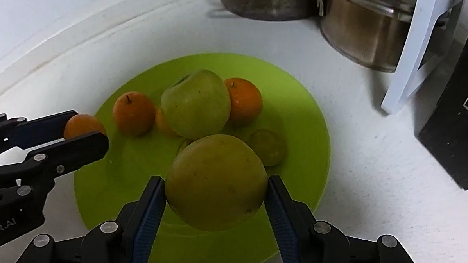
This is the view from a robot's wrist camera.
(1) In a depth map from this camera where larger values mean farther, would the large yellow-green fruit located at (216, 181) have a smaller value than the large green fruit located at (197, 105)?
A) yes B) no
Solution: A
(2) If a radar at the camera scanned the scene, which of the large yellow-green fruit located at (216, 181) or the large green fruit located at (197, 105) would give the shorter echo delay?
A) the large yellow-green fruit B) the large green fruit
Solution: A
